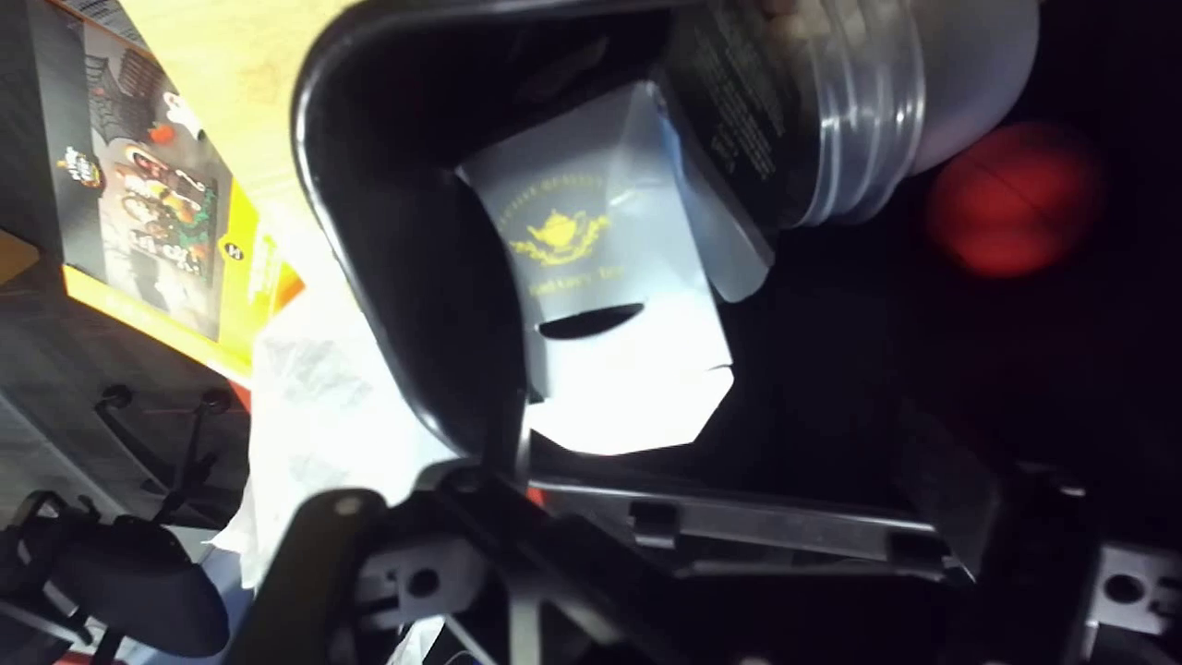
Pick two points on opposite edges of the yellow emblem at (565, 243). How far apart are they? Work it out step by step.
Actual span ≈ 1.2 cm
Edges: (549, 216), (575, 259)
Apparent span = √((575 - 549)² + (259 - 216)²) = 50 px
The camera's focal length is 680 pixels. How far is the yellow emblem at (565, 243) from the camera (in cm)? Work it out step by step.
Distance from the camera = focal length · actual span / apparent span = 680 · 1.2 / 50 = 16.3 cm
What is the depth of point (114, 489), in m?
2.456
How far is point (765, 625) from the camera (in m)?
0.077
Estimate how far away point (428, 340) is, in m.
0.158
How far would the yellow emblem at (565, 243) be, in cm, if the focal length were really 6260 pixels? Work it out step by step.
Distance from the camera = focal length · actual span / apparent span = 6260 · 1.2 / 50 = 150.2 cm
